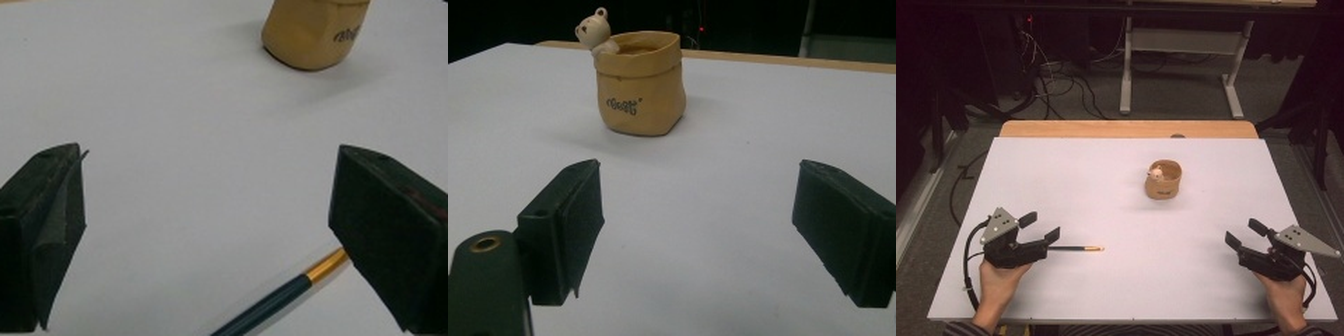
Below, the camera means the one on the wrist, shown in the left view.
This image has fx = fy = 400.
| camera range to the pencil at (258, 317) | 17.5 centimeters |
| camera range to the holder at (321, 11) | 31.5 centimeters |
| camera range to the spot at pixel (6, 64) | 27.4 centimeters |
| camera range to the spot at pixel (436, 73) | 39.5 centimeters |
| camera range to the spot at pixel (176, 81) | 30.3 centimeters |
